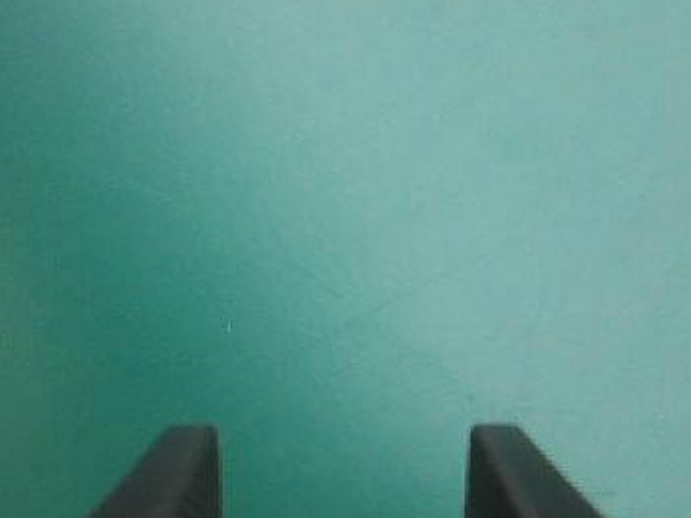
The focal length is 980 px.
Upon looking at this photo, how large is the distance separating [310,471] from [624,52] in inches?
8.30

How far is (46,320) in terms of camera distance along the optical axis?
0.40 metres

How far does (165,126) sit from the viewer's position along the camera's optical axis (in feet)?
1.36

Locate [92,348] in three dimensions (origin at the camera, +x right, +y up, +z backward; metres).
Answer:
(-0.102, -0.036, -0.395)

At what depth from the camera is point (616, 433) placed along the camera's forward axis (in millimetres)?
367

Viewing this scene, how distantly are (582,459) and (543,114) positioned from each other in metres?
0.14

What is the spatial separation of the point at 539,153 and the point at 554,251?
0.04m

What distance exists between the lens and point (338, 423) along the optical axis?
0.38 m

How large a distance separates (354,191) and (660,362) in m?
0.14

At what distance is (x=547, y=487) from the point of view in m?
0.10

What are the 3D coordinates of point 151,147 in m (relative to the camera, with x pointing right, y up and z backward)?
(-0.082, 0.047, -0.413)

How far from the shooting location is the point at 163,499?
0.314ft

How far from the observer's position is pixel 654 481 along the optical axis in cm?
36.2

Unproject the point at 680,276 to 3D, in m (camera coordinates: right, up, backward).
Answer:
(0.128, -0.007, -0.379)

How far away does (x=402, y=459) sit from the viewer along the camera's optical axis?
1.224ft

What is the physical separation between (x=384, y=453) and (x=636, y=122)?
166mm

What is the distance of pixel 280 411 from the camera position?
38.2cm

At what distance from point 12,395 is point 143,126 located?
123 millimetres
